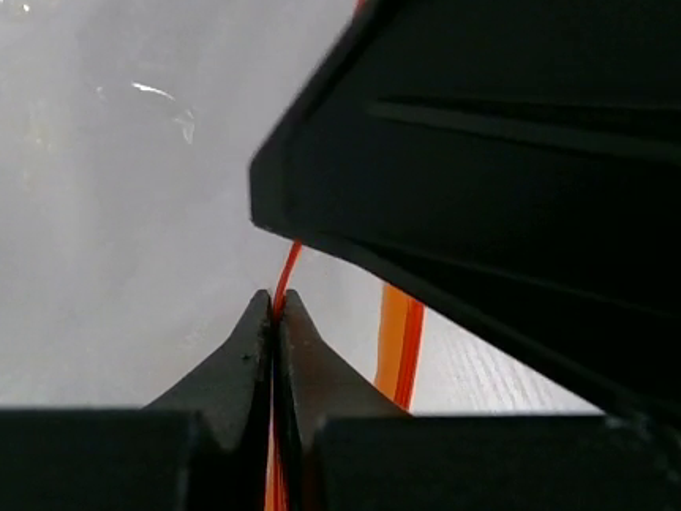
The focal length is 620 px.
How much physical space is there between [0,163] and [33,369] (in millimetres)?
97

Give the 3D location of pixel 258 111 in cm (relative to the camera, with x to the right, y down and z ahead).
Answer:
(-3.9, -6.9, 29.1)

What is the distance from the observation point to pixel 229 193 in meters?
0.287

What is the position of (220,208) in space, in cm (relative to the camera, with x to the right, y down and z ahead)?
(-5.7, -2.2, 28.6)

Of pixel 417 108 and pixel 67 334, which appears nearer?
pixel 417 108

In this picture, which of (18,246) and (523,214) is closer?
(523,214)

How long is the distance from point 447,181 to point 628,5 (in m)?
0.029

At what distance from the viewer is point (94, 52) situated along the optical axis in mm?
282

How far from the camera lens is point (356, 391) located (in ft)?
0.291

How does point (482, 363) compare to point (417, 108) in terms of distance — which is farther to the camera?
point (482, 363)

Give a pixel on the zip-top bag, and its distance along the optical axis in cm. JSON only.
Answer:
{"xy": [8, 116], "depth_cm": 27.5}

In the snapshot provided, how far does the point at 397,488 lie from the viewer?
1.28 inches

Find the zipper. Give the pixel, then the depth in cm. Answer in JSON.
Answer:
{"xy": [289, 271], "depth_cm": 28.9}

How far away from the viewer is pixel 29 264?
0.273 meters

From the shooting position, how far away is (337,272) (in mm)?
293

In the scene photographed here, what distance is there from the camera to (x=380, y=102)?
88mm

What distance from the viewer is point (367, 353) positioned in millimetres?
293

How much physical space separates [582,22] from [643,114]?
12mm
